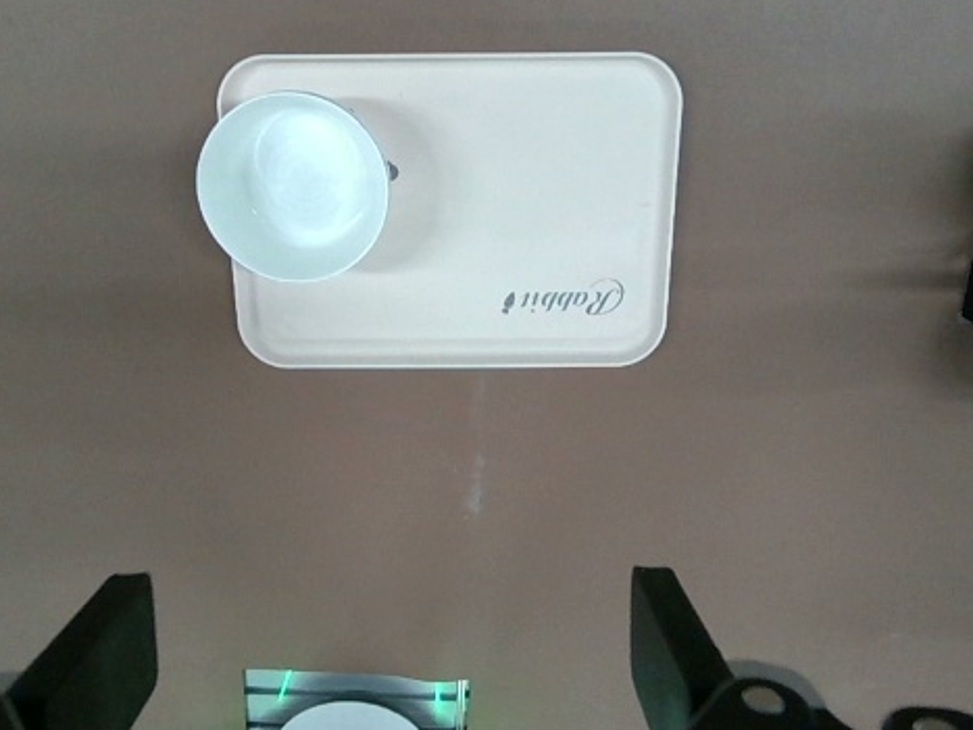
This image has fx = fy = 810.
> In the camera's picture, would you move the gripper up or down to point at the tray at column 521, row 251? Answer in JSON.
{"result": "up"}
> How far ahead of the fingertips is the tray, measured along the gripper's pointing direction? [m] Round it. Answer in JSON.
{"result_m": 0.41}
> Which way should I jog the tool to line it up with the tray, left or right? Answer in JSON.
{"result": "right"}
